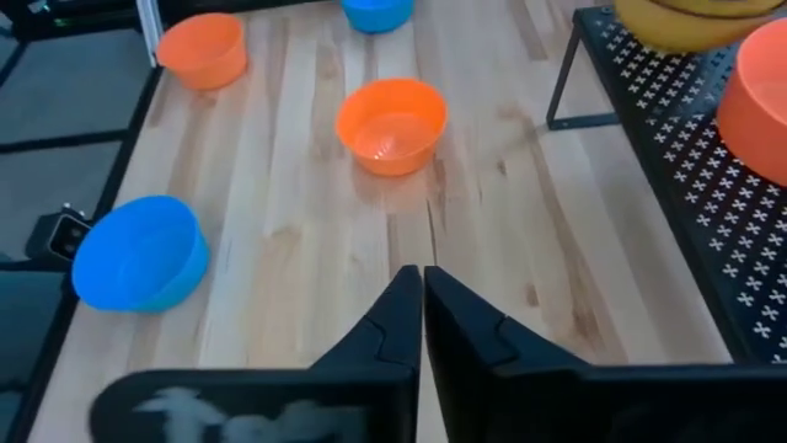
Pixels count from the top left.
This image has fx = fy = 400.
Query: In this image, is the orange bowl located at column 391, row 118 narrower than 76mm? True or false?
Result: false
